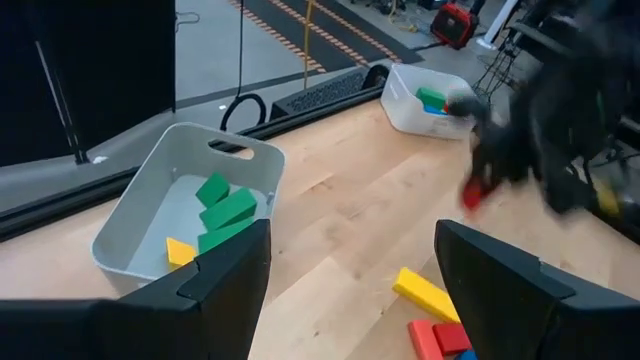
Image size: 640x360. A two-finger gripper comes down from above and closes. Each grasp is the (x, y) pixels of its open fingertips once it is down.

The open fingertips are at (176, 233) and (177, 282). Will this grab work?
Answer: Yes

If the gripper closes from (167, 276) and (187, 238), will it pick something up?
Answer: Yes

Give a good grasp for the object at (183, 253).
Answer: [[166, 278], [188, 236]]

